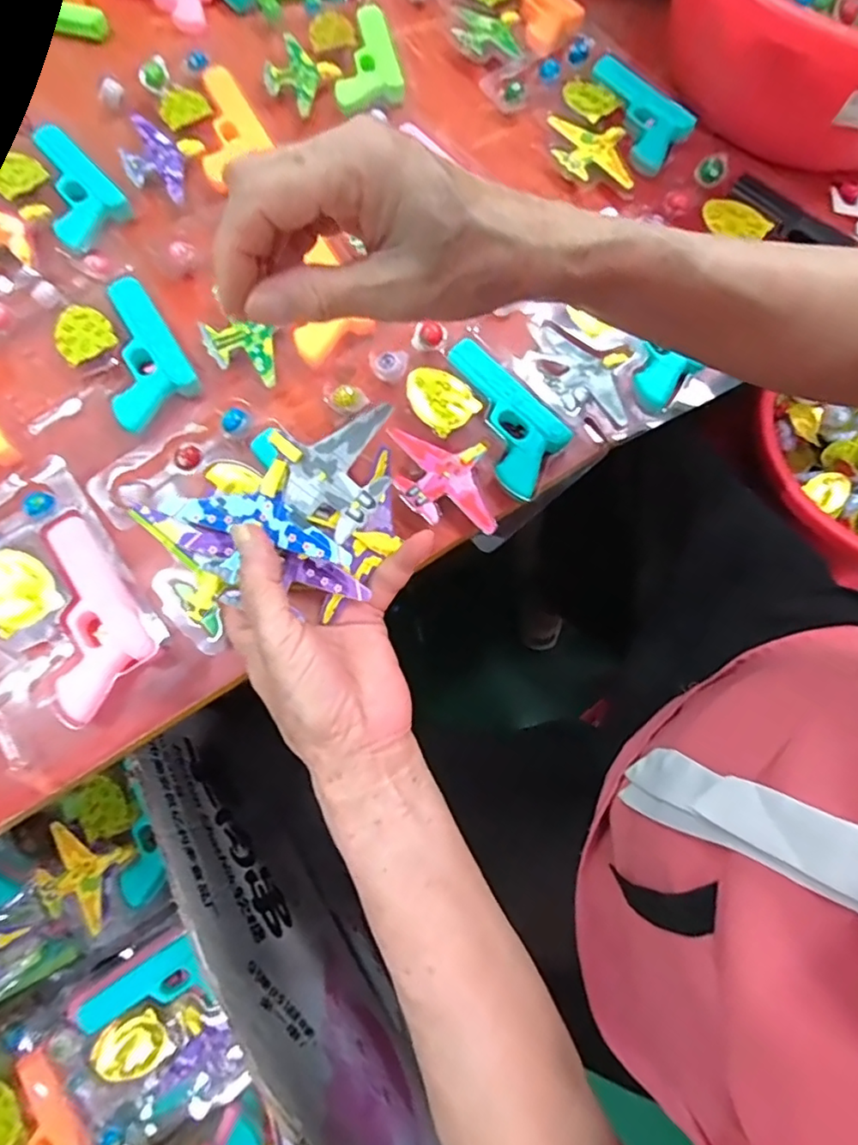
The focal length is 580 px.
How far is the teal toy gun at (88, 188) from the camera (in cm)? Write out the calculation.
Endpoints: (42, 124), (119, 222)
Real span: about 9.8 cm
Span in the image = sqrt((119 - 42)^2 + (222 - 124)^2) = 125 px
Depth = focal length * real span / span in the image = 580 * 9.8 / 125 = 45.5 cm
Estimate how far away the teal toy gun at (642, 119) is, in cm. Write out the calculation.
Endpoints: (593, 65), (684, 141)
Real span: about 10.1 cm
Span in the image = sqrt((684 - 593)^2 + (141 - 65)^2) = 119 px
Depth = focal length * real span / span in the image = 580 * 10.1 / 119 = 49.2 cm
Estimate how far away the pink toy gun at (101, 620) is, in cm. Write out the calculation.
Endpoints: (69, 513), (83, 727)
Real span: about 13.1 cm
Span in the image = sqrt((83 - 69)^2 + (727 - 513)^2) = 214 px
Depth = focal length * real span / span in the image = 580 * 13.1 / 214 = 35.5 cm
